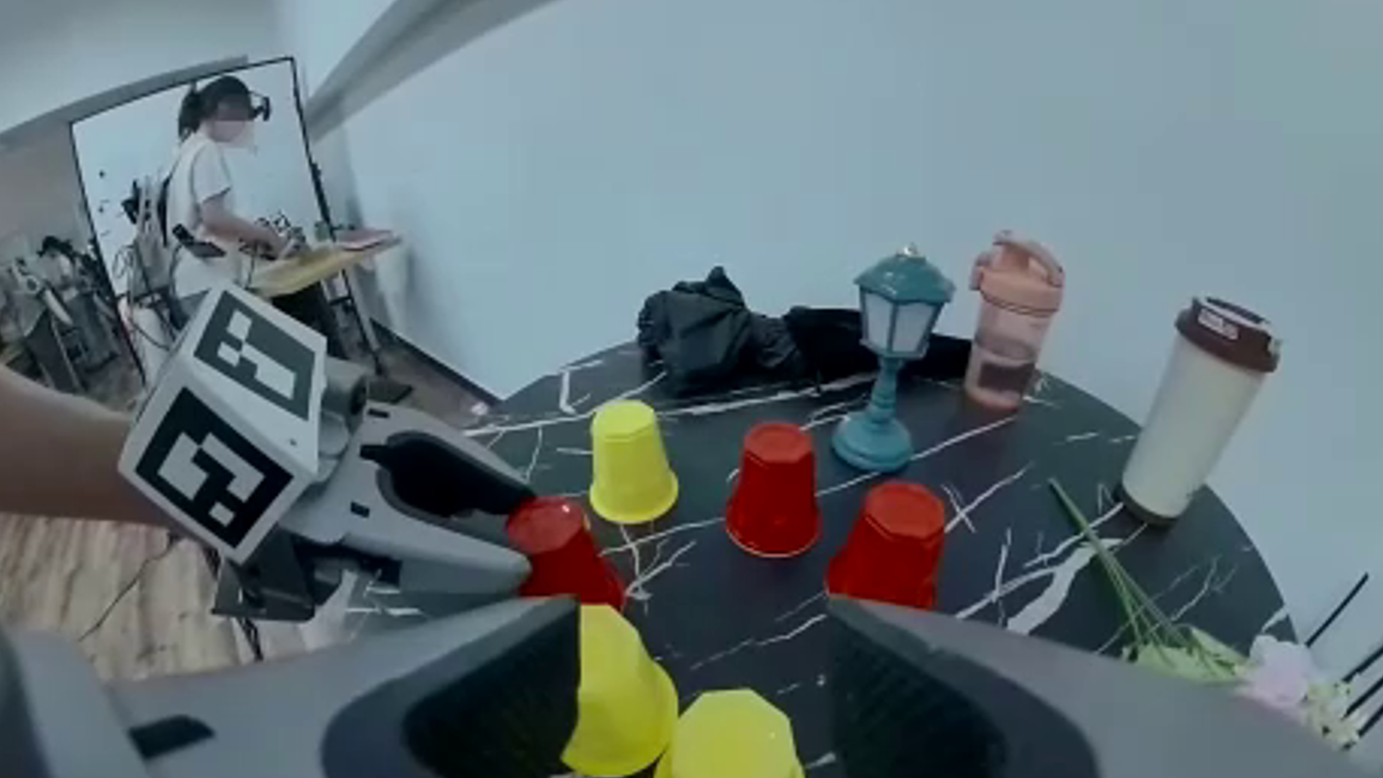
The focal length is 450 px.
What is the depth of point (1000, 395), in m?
0.46
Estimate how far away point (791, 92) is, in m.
0.62
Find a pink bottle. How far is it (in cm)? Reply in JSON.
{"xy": [1021, 283], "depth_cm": 40.4}
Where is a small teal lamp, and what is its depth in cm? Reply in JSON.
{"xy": [900, 292], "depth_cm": 31.6}
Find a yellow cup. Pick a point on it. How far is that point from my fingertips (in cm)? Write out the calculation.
Where the fingertips would meet: at (671, 594), depth: about 10.7 cm
Yellow cup: at (630, 464), depth: about 33.5 cm
Ahead = object depth - fingertip depth = 33.5 - 10.7 = 22.8 cm
Right of the fingertips: about -4.4 cm
Down from the fingertips: about 1.0 cm
Straight-line distance = sqrt(ahead^2 + right^2 + down^2) = sqrt(22.8^2 + (-4.4)^2 + 1.0^2) = 23.2 cm
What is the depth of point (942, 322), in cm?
63.6
